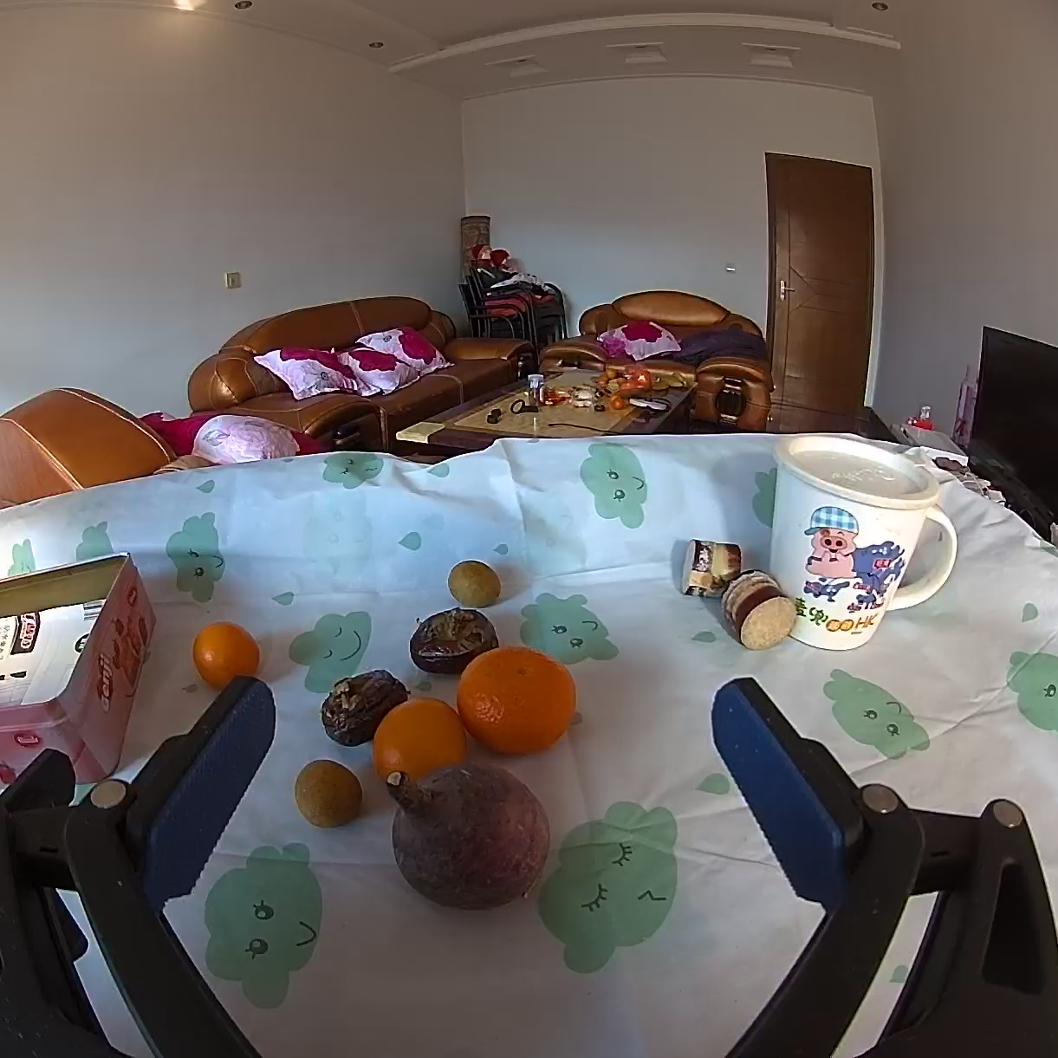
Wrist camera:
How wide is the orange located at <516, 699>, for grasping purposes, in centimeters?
The breadth of the orange located at <516, 699> is about 4.7 centimeters.
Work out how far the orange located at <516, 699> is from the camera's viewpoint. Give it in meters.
The depth of the orange located at <516, 699> is 0.196 meters.
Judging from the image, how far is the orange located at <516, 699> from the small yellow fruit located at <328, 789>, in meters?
The orange located at <516, 699> and the small yellow fruit located at <328, 789> are 0.080 meters apart.
